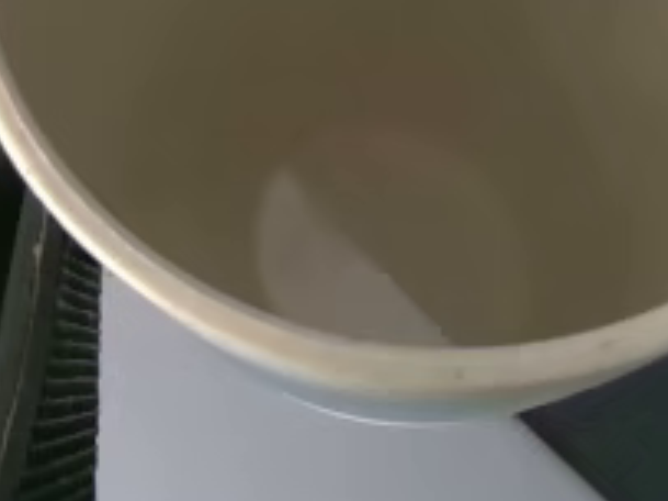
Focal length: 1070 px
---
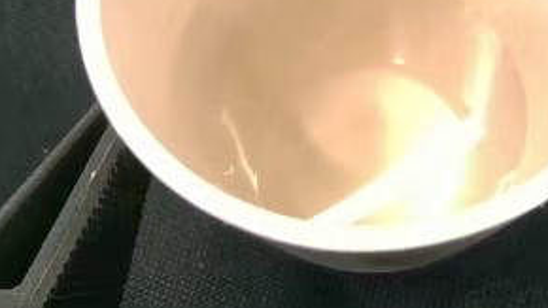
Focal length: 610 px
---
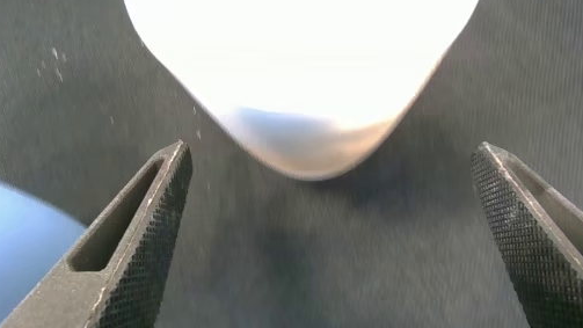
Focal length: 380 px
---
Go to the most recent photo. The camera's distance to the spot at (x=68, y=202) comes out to 17.8 cm.
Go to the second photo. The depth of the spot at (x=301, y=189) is 15.8 cm.
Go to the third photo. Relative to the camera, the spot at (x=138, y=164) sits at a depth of 18.0 cm.
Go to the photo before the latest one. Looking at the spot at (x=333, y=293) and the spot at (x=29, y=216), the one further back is the spot at (x=333, y=293).
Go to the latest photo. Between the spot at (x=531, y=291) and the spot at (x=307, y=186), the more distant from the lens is the spot at (x=307, y=186).
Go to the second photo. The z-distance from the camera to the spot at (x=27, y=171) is 19.3 cm.
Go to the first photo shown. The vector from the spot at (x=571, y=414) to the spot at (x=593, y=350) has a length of 38.0 cm.
